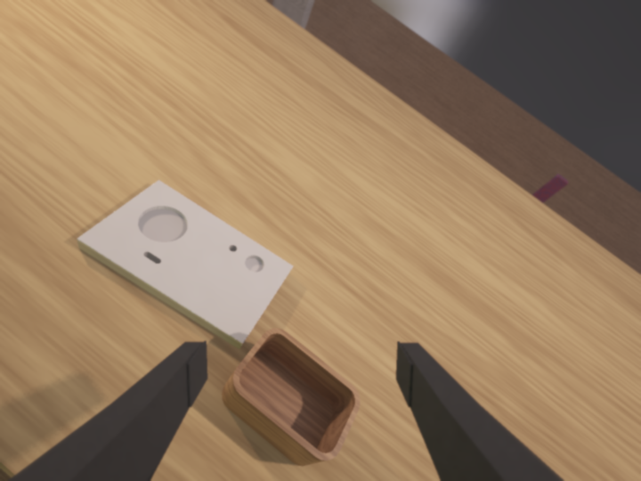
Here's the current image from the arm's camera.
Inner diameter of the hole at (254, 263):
1.9 cm
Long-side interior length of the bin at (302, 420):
8.1 cm
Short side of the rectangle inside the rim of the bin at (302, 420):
4.8 cm
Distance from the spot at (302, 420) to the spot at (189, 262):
16.1 cm
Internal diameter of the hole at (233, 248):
0.8 cm
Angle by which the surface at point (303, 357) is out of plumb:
1 degree
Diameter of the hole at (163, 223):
4.1 cm
